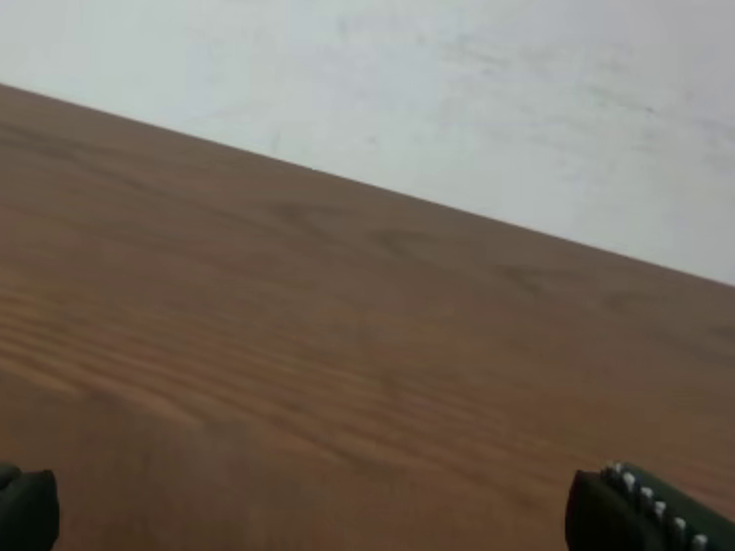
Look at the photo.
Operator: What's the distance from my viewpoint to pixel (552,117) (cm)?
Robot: 58.9 centimetres
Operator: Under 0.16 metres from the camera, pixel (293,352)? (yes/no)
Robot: no
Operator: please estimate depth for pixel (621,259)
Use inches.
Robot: 25.6 inches
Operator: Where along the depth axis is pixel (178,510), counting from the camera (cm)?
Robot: 27.2 centimetres
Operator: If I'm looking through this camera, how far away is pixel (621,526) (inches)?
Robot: 3.5 inches
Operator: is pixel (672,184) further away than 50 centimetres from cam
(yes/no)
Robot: yes
